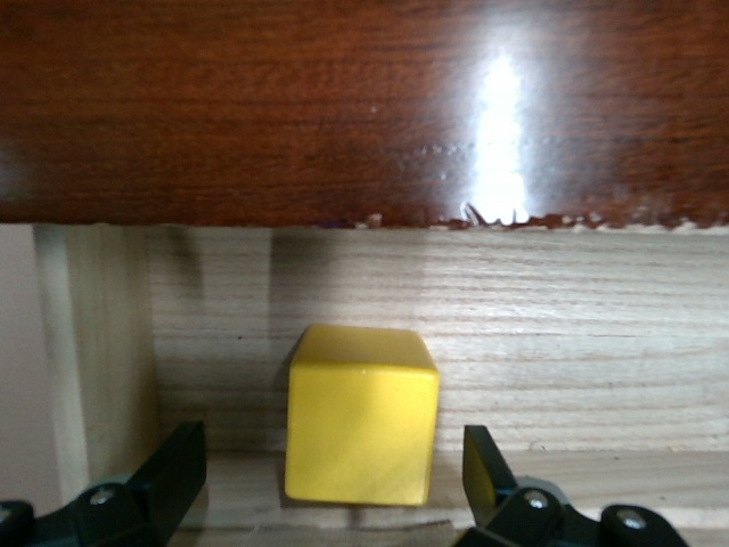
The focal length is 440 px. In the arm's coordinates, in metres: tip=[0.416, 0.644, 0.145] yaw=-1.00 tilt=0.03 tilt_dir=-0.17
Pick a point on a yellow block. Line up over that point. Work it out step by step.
Yellow block: at (362, 390)
Where the gripper would land: (338, 435)
Gap right in the image ~ 0.008 m
Gap up in the image ~ 0.024 m
Image right, in the arm's axes = (cos(yaw), sin(yaw)) = (cos(-1.00), sin(-1.00)) = (0.540, -0.841)
Image up, in the arm's axes = (-sin(yaw), cos(yaw)) = (0.841, 0.540)
Move = gap right * image right + gap up * image up = 0.008 * (0.540, -0.841) + 0.024 * (0.841, 0.540) = (0.025, 0.006) m
Target = tip + move = (0.416, 0.644) + (0.025, 0.006) = (0.441, 0.650) m
Distance to move = sqrt(0.025**2 + 0.006**2) = 0.026 m
Lined up to begin with (within 0.02 m)? 0.026 >= 0.02, so no
